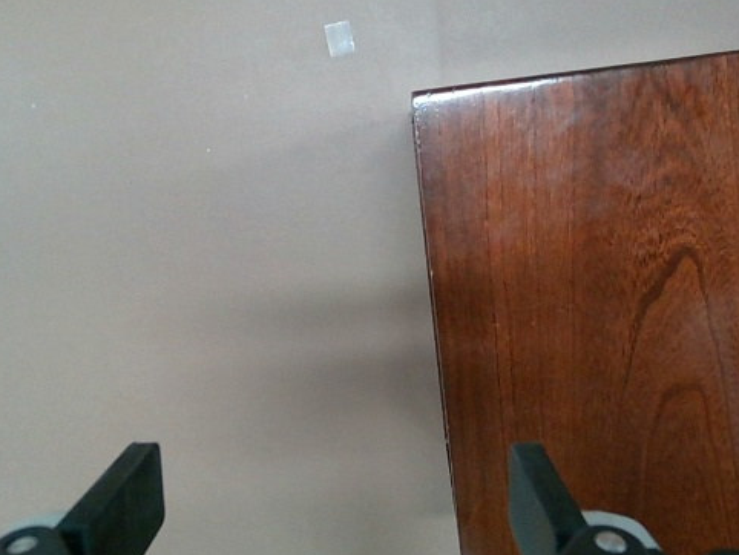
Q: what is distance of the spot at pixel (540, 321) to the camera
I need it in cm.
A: 38.2 centimetres.
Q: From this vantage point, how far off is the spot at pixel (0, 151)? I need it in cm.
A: 59.1 centimetres.
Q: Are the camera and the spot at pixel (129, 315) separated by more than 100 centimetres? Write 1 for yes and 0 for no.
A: 0
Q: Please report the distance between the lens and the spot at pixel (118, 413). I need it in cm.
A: 64.6 centimetres.
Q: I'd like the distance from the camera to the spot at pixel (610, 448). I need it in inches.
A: 15.7 inches.
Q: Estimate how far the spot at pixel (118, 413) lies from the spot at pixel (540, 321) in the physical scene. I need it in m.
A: 0.479 metres.
